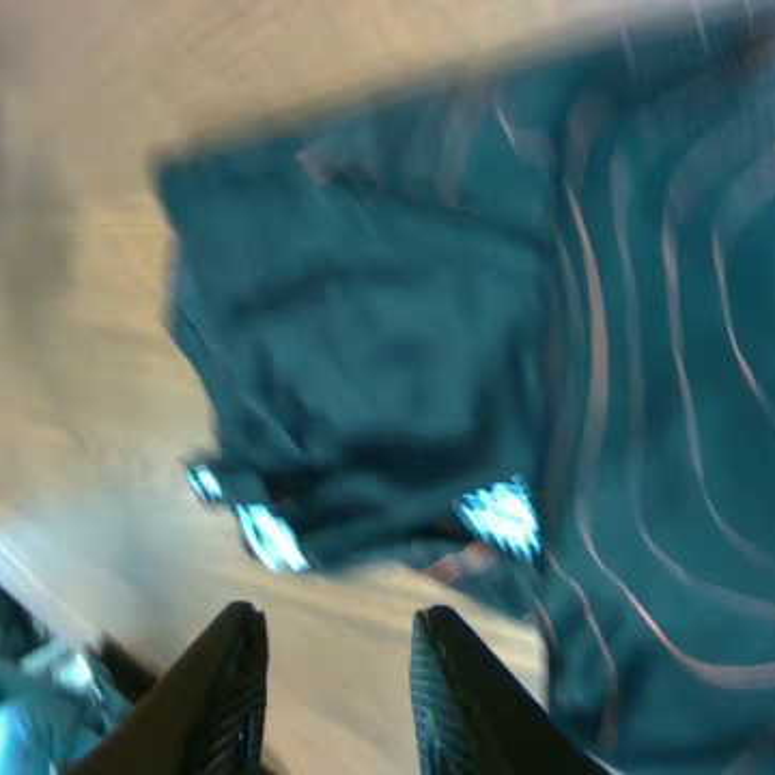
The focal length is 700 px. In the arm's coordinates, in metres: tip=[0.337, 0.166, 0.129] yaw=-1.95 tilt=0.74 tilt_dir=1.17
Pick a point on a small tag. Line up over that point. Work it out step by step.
Small tag: pixel (498, 515)
Going straight down, the gripper lands at: (659, 384)
Gap right in the picture ~ -0.048 m
Gap up in the picture ~ -0.069 m
Picture right, in the arm's axes = (cos(yaw), sin(yaw)) = (cos(-1.95), sin(-1.95)) = (-0.370, -0.929)
Picture up, in the arm's axes = (-sin(yaw), cos(yaw)) = (0.929, -0.370)
Move = gap right * picture right + gap up * picture up = -0.048 * (-0.370, -0.929) + (-0.069) * (0.929, -0.370) = (-0.046, 0.070) m
Goal = tip + move = (0.337, 0.166) + (-0.046, 0.070) = (0.291, 0.236) m
Length of the move = sqrt((-0.046)**2 + 0.070**2) = 0.084 m
Lined up before the move (within 0.02 m)? 0.084 >= 0.02, so no
